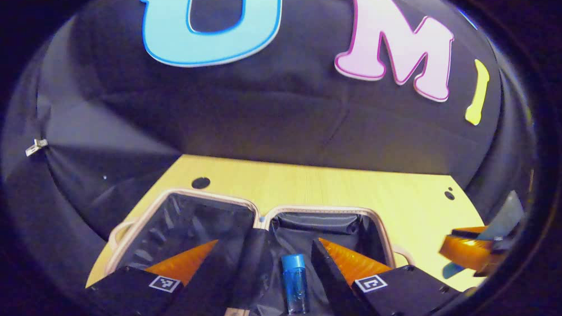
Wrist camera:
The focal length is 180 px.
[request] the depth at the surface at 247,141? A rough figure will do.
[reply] It's roughly 48 cm from the lens.
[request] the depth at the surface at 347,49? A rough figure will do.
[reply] It's roughly 26 cm from the lens.
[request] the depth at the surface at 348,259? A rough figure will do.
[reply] It's roughly 11 cm from the lens.
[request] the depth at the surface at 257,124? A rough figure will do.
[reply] It's roughly 43 cm from the lens.
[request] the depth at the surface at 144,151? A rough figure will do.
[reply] It's roughly 49 cm from the lens.
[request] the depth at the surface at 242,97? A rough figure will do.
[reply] It's roughly 36 cm from the lens.
